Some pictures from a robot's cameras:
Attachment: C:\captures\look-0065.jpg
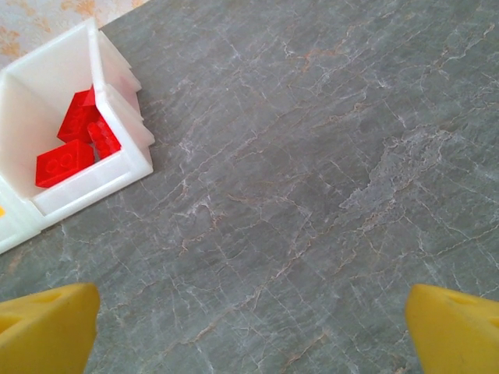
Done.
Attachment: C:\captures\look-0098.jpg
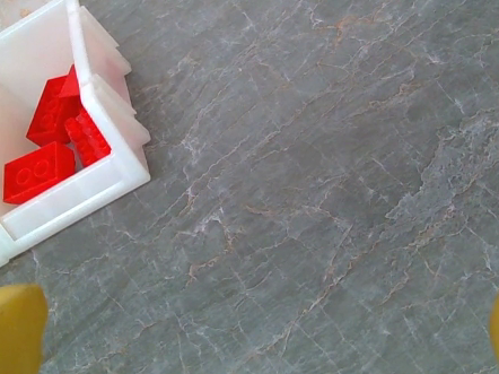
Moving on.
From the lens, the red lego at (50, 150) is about 13 inches away.
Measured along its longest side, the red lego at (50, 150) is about 2 inches.
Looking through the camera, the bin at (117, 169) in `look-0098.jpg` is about 12 inches away.
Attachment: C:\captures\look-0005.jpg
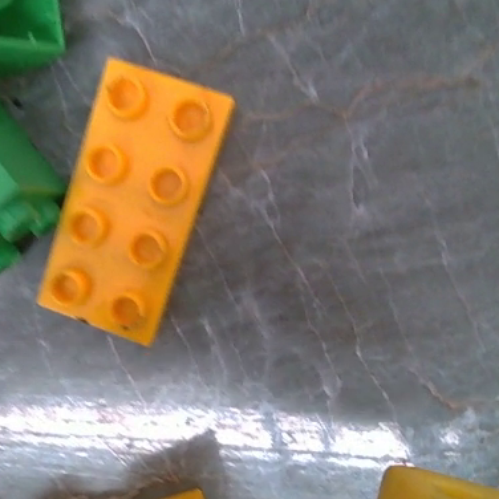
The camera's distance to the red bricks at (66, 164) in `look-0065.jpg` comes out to 11 inches.
